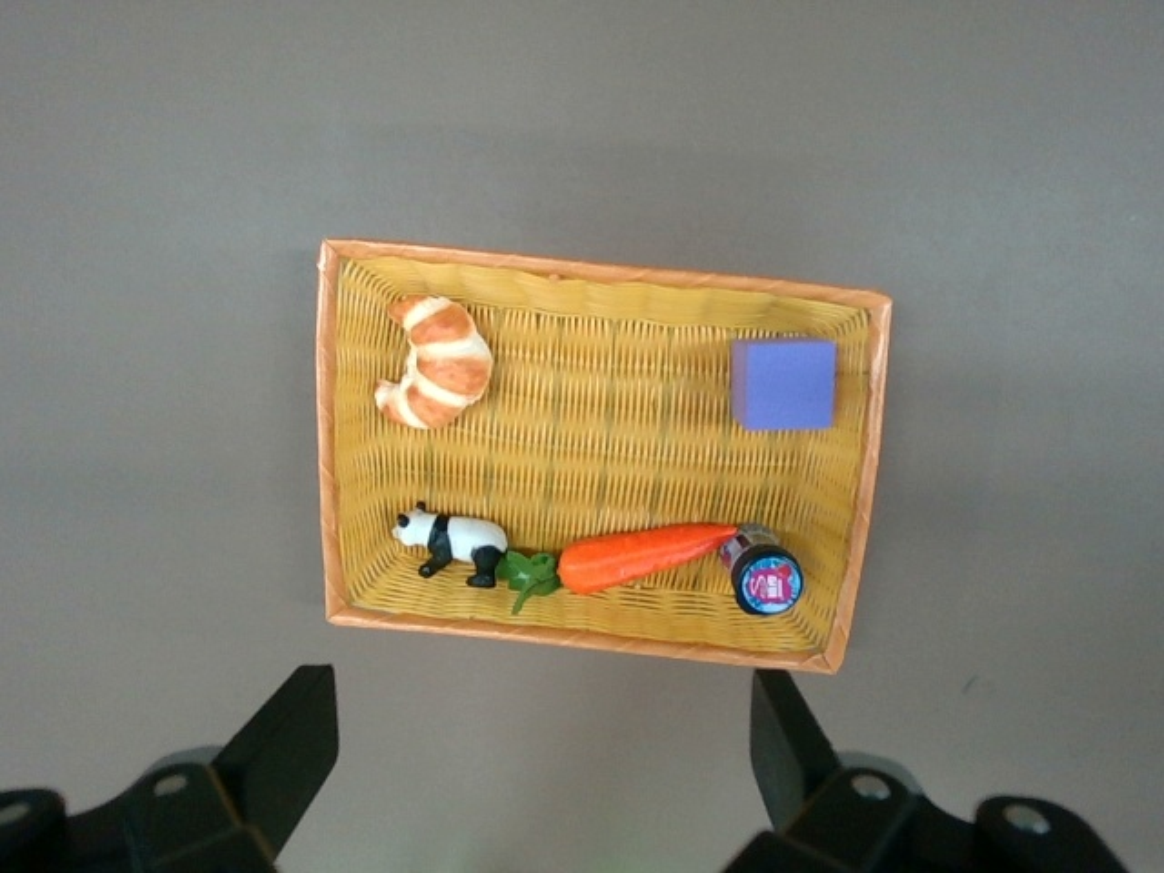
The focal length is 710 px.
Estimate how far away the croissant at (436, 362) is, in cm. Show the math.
Physical size ≈ 9.4 cm
Opposite edges: (425, 427), (447, 300)
Size in pixels = √((447 - 425)² + (427 - 300)²) = 129 px
Depth = focal length · physical size / size in pixels = 710 · 9.4 / 129 = 51.7 cm
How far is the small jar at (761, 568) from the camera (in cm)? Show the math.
Physical size ≈ 4.7 cm
Opposite edges: (731, 580), (794, 557)
Size in pixels = √((794 - 731)² + (580 - 557)²) = 67 px
Depth = focal length · physical size / size in pixels = 710 · 4.7 / 67 = 49.8 cm
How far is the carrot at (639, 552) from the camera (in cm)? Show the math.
Physical size ≈ 14.3 cm
Opposite edges: (558, 573), (736, 528)
Size in pixels = √((736 - 558)² + (573 - 528)²) = 184 px
Depth = focal length · physical size / size in pixels = 710 · 14.3 / 184 = 55.2 cm
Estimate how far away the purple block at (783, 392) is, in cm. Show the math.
Physical size ≈ 6.1 cm
Opposite edges: (783, 339), (783, 428)
Size in pixels = 428 - 339 = 89 px
Depth = focal length · physical size / size in pixels = 710 · 6.1 / 89 = 48.7 cm
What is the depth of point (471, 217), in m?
0.534
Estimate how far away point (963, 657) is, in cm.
59.8
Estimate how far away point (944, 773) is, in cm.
62.0
